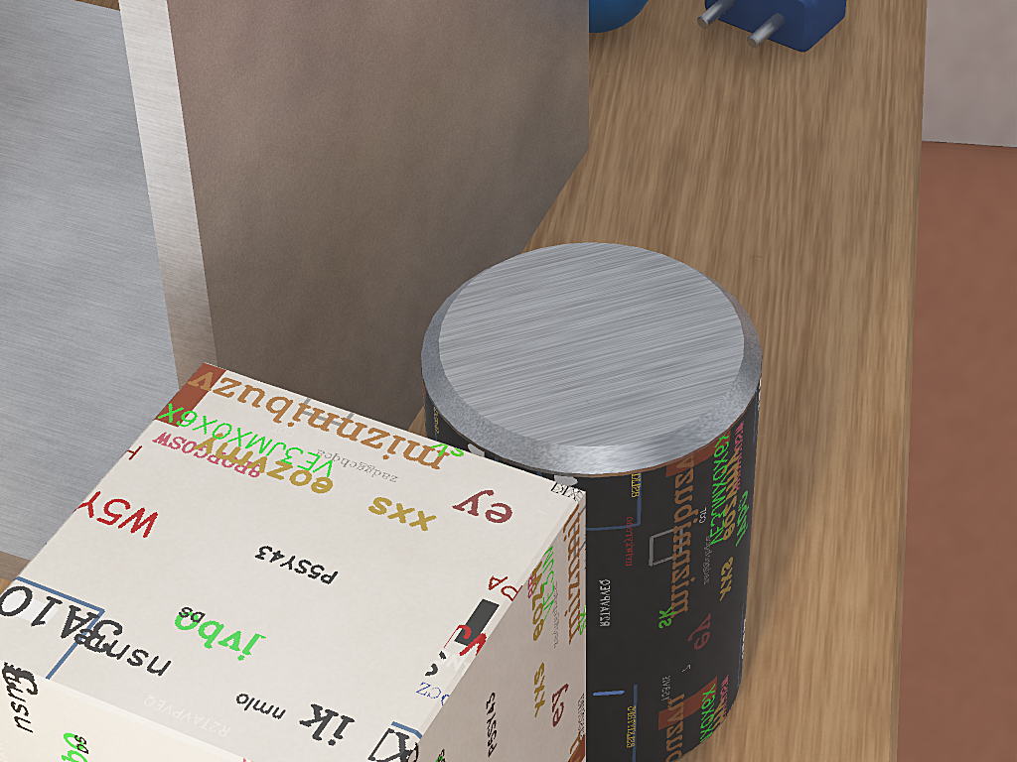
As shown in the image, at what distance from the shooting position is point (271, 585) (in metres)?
0.384

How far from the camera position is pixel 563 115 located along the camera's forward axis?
728 millimetres

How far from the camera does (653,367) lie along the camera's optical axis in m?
0.524

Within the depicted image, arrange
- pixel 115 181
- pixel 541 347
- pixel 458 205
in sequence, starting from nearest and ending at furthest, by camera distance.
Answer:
pixel 541 347 < pixel 458 205 < pixel 115 181

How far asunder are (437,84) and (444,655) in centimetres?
27.8

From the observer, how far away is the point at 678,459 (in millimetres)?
509

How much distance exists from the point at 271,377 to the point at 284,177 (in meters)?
0.050

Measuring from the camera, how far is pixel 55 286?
0.700 meters

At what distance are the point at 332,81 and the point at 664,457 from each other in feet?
0.405

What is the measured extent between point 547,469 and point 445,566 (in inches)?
4.84

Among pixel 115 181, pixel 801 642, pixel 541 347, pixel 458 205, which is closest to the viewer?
pixel 541 347

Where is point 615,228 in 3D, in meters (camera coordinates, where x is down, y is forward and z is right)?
(-0.045, 0.731, 0.032)

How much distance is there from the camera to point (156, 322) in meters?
0.688

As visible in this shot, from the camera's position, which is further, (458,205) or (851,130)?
(851,130)

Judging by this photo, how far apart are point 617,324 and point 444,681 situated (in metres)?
0.178

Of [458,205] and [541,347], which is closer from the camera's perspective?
[541,347]

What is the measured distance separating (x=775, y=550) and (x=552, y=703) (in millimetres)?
226

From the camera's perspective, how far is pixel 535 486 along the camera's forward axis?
1.308ft

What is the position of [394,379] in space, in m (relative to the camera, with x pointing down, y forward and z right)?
(0.000, 0.650, -0.030)

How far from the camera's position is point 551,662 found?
0.409m

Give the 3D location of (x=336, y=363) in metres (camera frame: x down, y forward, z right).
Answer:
(-0.004, 0.608, -0.043)

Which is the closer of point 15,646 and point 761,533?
point 15,646

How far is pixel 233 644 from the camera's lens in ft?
1.231
